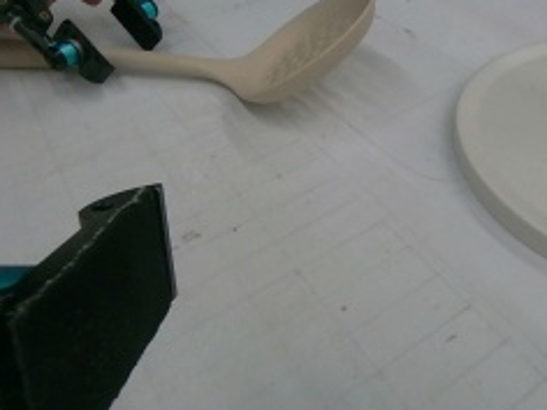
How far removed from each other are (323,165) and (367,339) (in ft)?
0.35

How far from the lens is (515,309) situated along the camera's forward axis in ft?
0.64

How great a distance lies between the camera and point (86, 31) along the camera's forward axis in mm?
423

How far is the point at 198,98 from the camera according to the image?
0.34 m

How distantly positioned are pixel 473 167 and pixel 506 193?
0.02 m

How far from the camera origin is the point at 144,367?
205 mm

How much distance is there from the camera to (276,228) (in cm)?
24.6

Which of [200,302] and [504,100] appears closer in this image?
[200,302]

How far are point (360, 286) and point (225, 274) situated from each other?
60 mm

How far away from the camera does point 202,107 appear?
1.074 feet

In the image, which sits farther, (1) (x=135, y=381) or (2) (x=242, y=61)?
(2) (x=242, y=61)

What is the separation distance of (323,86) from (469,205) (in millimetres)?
134

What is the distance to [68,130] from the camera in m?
0.33

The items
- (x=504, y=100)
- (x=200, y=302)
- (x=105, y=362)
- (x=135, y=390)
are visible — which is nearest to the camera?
(x=105, y=362)

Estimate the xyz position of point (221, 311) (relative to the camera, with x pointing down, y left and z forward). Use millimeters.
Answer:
(44, 21, 218)

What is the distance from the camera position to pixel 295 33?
34.0 centimetres

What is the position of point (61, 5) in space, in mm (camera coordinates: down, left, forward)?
(-175, 184, 465)

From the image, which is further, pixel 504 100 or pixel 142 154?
pixel 142 154

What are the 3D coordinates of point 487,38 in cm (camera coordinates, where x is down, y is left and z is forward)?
(-12.3, -15.7, 34.7)

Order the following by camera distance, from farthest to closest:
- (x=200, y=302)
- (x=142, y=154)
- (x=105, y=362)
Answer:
(x=142, y=154)
(x=200, y=302)
(x=105, y=362)

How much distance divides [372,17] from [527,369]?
20.0 cm

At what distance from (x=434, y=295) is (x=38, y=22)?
288 millimetres

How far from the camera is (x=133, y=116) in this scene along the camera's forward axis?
330 mm
